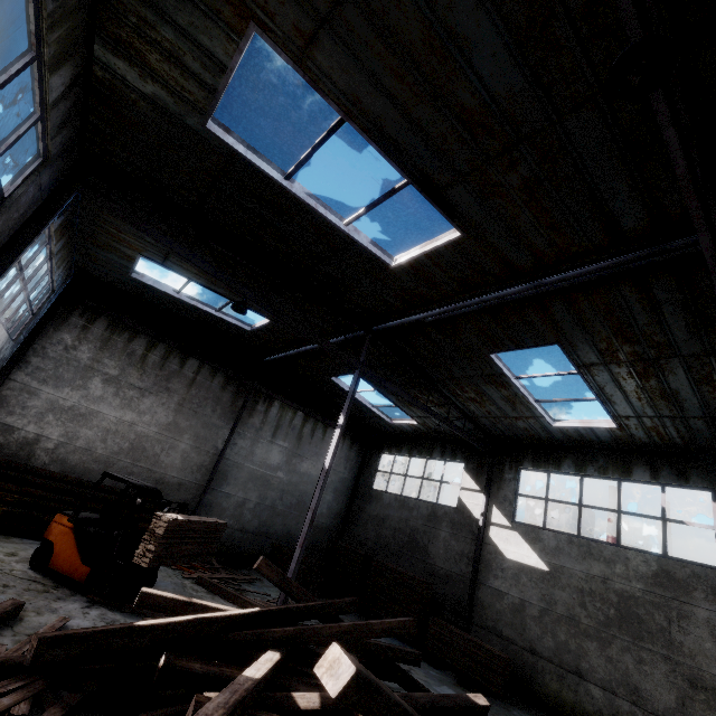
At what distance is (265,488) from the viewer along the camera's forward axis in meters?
17.0

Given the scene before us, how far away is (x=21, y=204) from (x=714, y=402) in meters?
14.8

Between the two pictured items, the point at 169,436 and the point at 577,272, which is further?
the point at 169,436

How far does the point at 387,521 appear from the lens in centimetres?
1755

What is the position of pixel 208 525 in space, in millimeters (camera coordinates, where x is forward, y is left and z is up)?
(9070, 3784, -4238)

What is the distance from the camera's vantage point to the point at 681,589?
9.48 m

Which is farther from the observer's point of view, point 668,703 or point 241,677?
point 668,703

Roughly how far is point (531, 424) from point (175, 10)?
13.8 metres

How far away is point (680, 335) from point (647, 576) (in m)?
7.30

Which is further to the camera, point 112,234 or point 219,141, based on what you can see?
point 112,234

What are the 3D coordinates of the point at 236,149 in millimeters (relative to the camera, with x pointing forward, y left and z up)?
(6066, 2057, 3536)

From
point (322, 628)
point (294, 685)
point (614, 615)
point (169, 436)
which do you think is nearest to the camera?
point (294, 685)

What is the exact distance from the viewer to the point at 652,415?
390 inches

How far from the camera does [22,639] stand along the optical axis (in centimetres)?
567

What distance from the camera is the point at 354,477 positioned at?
20.4 m

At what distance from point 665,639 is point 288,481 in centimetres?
1430

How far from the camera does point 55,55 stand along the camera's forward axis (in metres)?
4.34

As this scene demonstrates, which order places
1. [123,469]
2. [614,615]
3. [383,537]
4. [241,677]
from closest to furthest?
[241,677] → [614,615] → [123,469] → [383,537]

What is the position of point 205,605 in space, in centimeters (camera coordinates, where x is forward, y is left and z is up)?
(574, 245, -397)

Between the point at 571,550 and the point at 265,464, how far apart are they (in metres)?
12.7

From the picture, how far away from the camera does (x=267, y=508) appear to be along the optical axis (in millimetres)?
16969

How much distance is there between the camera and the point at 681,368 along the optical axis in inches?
319

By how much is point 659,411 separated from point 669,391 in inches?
43.0
